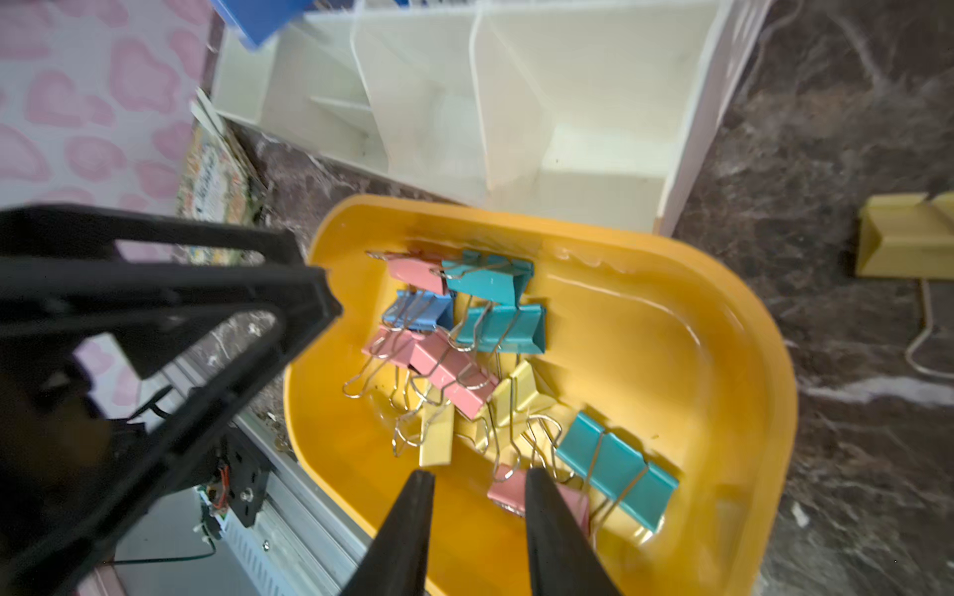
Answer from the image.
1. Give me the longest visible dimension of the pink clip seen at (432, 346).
~5.1 cm
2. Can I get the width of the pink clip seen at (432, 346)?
~2.6 cm
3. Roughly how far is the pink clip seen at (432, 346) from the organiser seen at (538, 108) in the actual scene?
~13.7 cm
